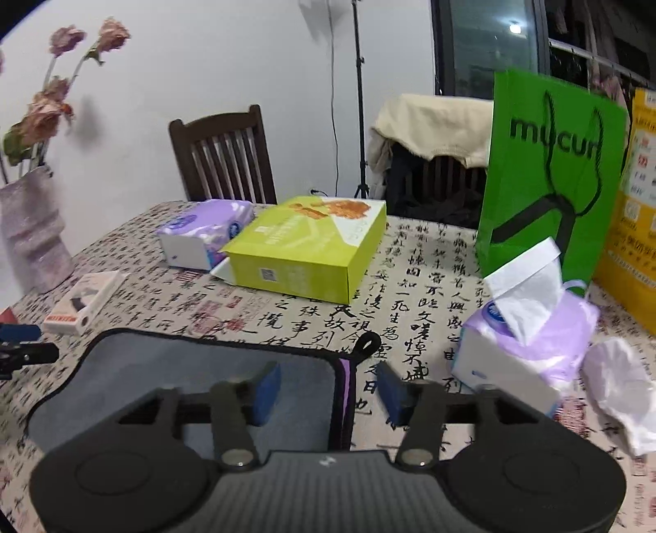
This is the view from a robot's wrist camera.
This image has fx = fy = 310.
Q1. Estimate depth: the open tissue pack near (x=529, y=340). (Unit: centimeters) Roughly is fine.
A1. 19 centimeters from the camera.

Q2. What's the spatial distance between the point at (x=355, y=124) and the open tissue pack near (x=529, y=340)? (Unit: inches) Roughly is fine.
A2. Roughly 61 inches.

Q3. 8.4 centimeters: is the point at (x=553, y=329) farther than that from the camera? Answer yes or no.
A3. Yes.

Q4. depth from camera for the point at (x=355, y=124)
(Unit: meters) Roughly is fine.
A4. Estimated at 1.42 meters.

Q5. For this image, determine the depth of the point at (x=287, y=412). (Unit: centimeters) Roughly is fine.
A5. It's about 22 centimeters away.

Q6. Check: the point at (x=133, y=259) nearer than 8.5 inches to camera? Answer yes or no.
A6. No.

